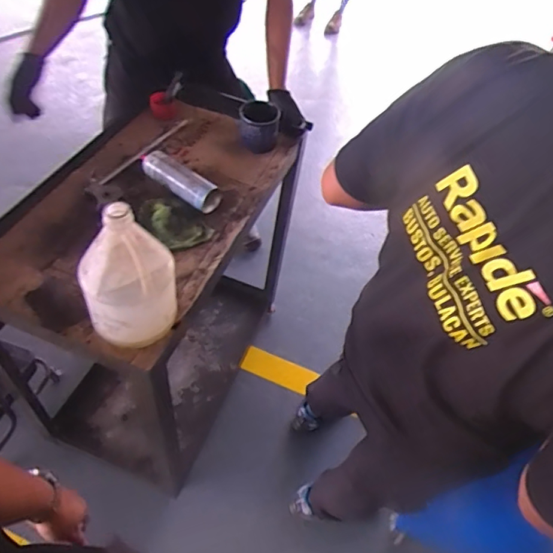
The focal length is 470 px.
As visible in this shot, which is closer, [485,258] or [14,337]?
[485,258]

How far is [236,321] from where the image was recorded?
1.816 metres

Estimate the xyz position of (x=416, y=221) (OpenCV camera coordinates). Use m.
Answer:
(0.155, -0.061, 0.514)

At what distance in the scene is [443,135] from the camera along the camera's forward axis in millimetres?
472

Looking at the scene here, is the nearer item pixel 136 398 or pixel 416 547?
pixel 416 547

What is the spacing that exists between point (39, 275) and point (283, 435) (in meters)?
1.021

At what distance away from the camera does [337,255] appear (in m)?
2.194

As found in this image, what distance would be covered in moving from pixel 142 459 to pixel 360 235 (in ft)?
4.518

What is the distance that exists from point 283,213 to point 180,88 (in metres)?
0.482

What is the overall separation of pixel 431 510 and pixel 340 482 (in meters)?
0.406

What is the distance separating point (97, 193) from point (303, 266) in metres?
1.182

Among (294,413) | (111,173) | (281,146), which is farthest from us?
(294,413)

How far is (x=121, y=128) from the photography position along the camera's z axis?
119.4 centimetres

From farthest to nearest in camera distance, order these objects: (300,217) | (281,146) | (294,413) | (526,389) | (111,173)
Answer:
(300,217) → (294,413) → (281,146) → (111,173) → (526,389)

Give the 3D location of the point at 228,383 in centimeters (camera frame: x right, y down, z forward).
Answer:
(-16.6, 37.5, 162.6)

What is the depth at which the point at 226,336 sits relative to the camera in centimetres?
180.1

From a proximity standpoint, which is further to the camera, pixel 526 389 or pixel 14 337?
pixel 14 337

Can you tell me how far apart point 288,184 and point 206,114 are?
1.013 feet

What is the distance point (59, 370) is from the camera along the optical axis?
1.616 m

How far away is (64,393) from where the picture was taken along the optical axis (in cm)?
156.7

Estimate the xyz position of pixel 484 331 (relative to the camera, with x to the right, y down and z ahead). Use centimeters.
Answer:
(19.6, 5.2, 44.0)

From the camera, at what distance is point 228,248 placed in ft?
3.254

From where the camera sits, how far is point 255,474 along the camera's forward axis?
5.265 feet
